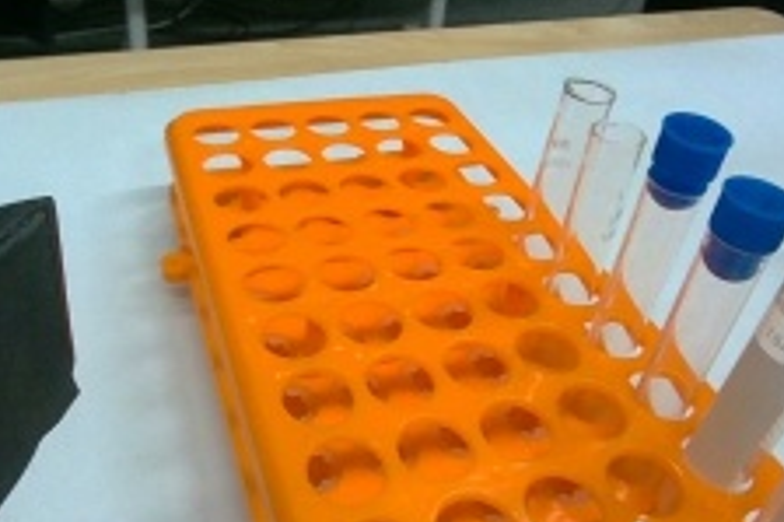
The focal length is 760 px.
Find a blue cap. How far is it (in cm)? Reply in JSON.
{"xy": [694, 138], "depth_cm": 17.7}
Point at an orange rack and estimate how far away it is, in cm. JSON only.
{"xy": [474, 488], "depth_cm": 17.4}
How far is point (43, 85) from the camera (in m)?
0.440
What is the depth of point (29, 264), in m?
0.078
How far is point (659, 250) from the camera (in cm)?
19.5
